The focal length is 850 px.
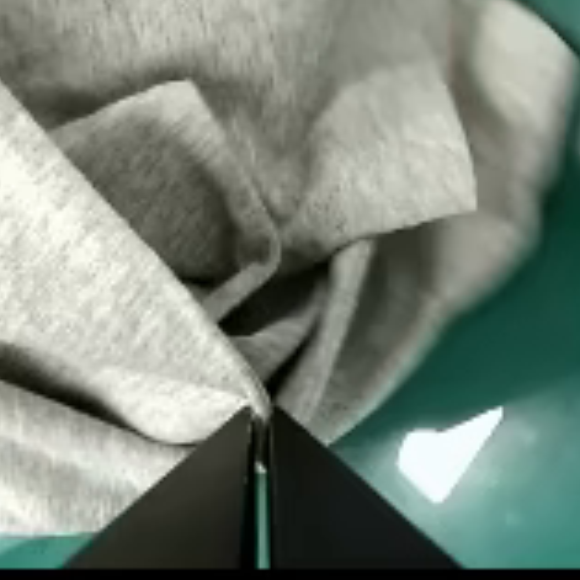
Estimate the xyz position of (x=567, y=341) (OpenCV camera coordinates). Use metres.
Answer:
(0.082, 0.016, 0.261)

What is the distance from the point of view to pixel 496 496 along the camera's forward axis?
275 millimetres

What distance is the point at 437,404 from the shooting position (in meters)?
0.285

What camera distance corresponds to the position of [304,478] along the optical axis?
130 mm

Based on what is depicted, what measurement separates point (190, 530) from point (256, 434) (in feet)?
0.132

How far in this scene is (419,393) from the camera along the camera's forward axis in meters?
0.288

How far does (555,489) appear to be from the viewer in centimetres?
26.4

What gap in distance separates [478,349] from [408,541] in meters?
0.173

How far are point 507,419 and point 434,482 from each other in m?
0.034

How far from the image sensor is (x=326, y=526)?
0.114 meters

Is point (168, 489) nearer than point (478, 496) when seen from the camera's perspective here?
Yes

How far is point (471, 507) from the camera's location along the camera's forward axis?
0.917 ft

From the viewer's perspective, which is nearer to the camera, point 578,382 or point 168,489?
point 168,489

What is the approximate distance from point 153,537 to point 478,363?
0.185 m

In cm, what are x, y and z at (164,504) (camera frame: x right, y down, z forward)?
(-1.8, 3.1, 12.0)

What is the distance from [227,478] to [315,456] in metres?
0.017

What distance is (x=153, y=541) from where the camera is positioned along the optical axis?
0.109 m

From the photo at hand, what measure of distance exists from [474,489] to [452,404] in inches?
1.10

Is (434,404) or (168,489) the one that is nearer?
(168,489)

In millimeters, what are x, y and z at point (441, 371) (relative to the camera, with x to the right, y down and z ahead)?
(50, 27, 284)

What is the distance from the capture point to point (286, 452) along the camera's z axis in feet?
0.462
